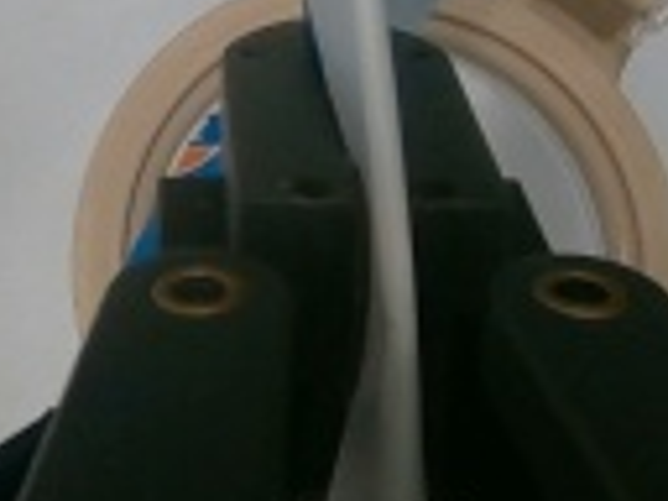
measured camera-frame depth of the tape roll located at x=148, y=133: 0.142 metres
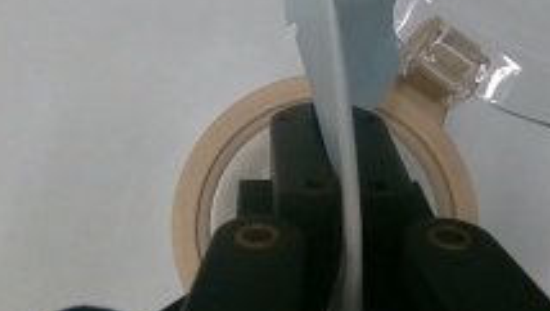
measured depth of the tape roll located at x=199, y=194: 0.143 metres
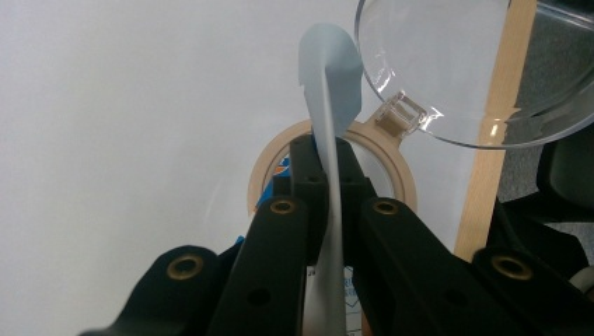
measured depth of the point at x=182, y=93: 0.242 metres
